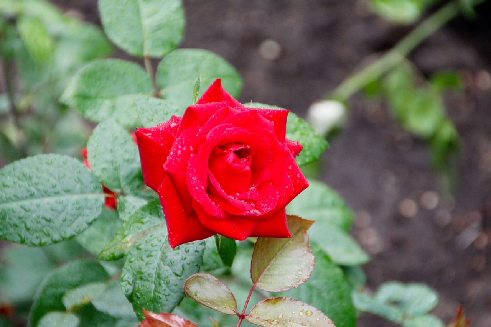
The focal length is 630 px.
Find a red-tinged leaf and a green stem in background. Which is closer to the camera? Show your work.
Red-tinged leaf: pixel (287, 314), depth ≈ 32.4 cm
Green stem in background: pixel (151, 74), depth ≈ 42.4 cm
Comparison: 32.4 < 42.4
Closer to the camera: red-tinged leaf
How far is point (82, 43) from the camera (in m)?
0.59
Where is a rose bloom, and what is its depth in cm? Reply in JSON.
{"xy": [221, 169], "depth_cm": 30.8}
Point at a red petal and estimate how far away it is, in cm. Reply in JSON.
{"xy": [180, 218], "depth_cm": 30.4}
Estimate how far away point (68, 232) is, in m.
0.34
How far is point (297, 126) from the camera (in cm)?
37.3
